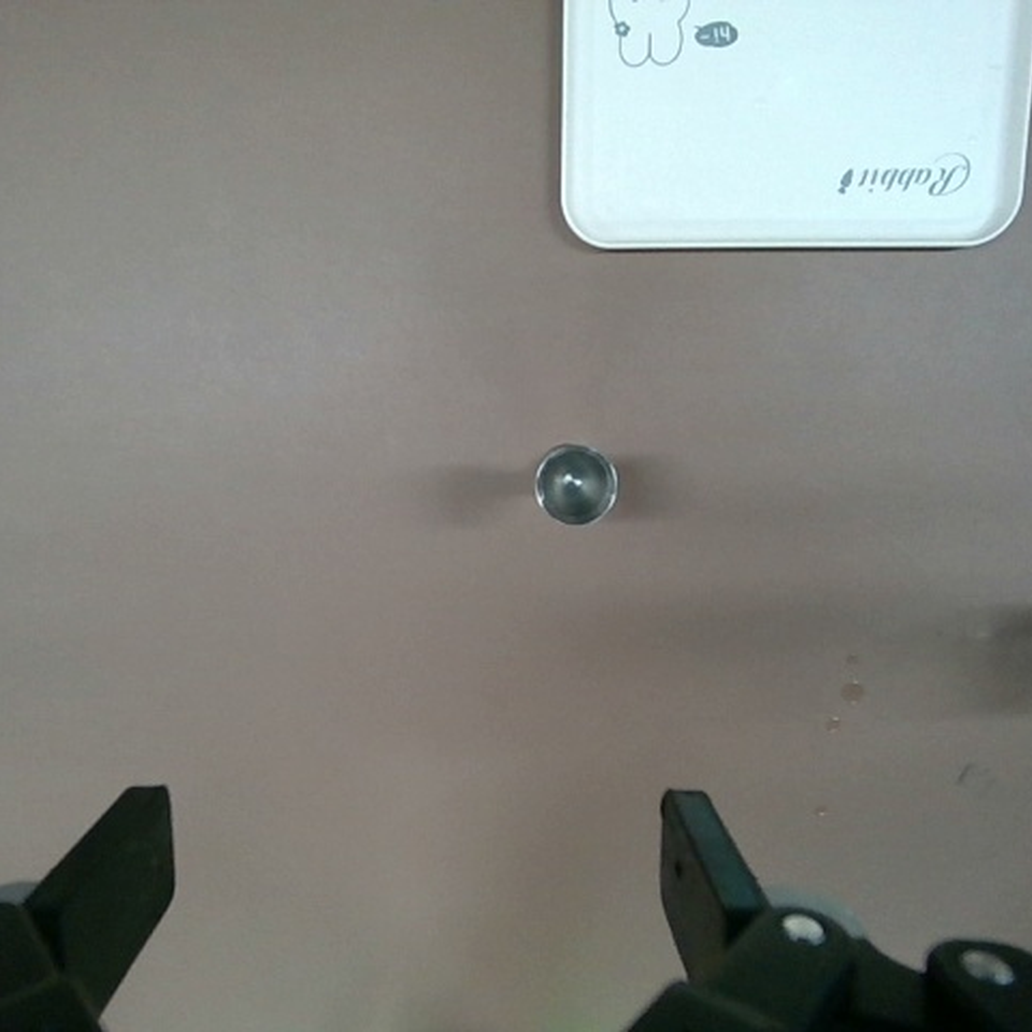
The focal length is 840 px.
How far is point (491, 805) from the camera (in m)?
0.64
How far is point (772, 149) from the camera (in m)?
0.56
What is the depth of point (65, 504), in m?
0.62
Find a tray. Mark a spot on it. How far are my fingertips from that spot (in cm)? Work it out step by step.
Where the fingertips would meet: pixel (416, 840), depth ≈ 16.4 cm
Tray: pixel (794, 160), depth ≈ 56.4 cm
Forward = object depth − fingertip depth = 56.4 − 16.4 = 40.0 cm
Right of the fingertips ≈ 23.2 cm
Down from the fingertips ≈ -31.1 cm
Distance = √(forward² + right² + down²) = √(40.0² + 23.2² + (-31.1)²) = 55.7 cm
